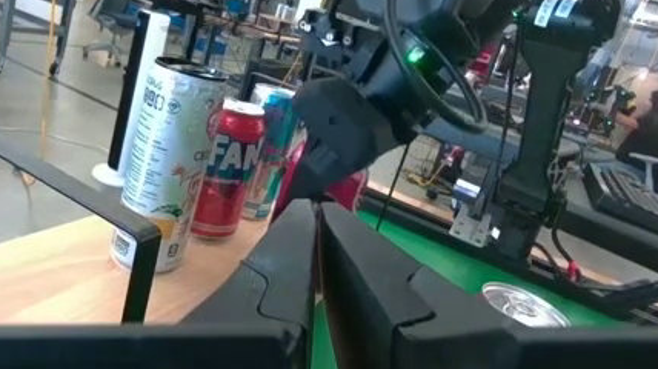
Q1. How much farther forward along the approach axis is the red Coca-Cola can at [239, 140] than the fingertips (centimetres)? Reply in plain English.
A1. The forward offset of the red Coca-Cola can at [239, 140] from the gripper's fingertips along the approach axis is 30.0 cm.

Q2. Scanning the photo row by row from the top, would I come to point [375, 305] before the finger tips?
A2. No.

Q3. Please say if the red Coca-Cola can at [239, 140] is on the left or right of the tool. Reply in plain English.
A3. Relative to the end effector, the red Coca-Cola can at [239, 140] falls on the left.

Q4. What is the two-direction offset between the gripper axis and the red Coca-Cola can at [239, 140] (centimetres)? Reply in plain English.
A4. To line the gripper up with the red Coca-Cola can at [239, 140] in its own frame, it should move 3.9 cm to the left and 9.3 cm down.

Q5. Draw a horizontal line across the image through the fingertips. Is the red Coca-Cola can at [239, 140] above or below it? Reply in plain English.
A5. The red Coca-Cola can at [239, 140] appears above the fingertips in the image.

